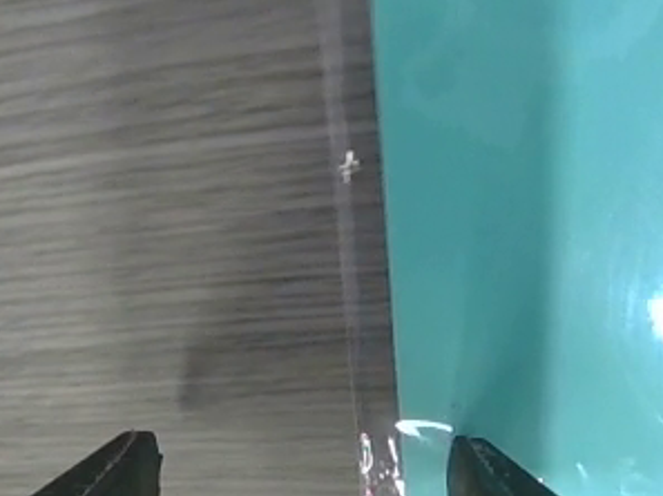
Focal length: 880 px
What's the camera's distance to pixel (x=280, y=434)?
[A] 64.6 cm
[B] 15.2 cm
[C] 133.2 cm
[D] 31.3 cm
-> [B] 15.2 cm
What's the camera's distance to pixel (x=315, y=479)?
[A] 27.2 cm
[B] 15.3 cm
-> [B] 15.3 cm
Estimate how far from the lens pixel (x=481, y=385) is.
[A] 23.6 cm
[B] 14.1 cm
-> [B] 14.1 cm
